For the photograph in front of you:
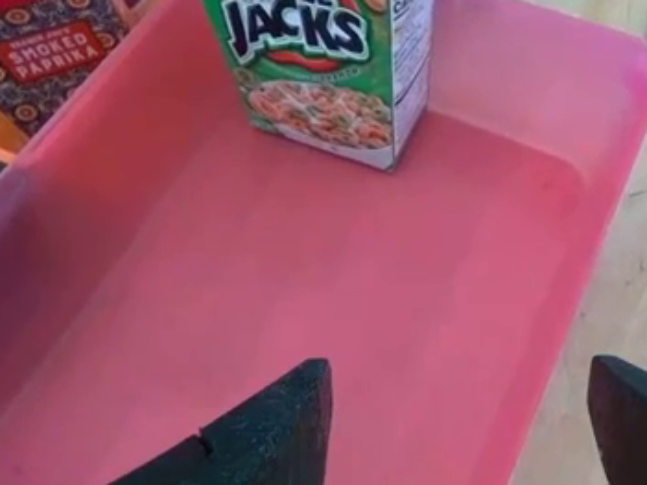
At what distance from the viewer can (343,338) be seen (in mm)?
236

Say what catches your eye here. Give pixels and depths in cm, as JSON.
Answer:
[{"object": "pinkish-red tray", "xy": [268, 286], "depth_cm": 25.1}]

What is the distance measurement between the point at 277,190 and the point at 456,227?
8.1 cm

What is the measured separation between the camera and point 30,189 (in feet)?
0.72

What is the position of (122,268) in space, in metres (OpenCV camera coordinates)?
(-0.083, 0.011, 0.263)

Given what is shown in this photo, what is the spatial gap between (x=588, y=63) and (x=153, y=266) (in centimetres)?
19.3

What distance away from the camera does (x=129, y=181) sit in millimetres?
259

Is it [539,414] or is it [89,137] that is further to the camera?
[89,137]

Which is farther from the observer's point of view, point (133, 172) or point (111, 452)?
point (133, 172)

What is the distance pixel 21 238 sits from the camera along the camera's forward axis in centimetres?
22.3

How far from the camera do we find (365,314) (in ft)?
0.79

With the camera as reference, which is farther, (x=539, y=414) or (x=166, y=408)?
(x=166, y=408)

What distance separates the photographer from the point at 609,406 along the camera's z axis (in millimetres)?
90

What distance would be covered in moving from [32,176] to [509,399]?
0.612 feet

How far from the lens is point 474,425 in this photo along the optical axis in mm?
212

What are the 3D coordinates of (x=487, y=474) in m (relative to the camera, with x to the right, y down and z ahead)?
(0.058, 0.082, 0.202)

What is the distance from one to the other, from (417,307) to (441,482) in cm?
6.8

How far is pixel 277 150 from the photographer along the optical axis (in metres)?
0.28
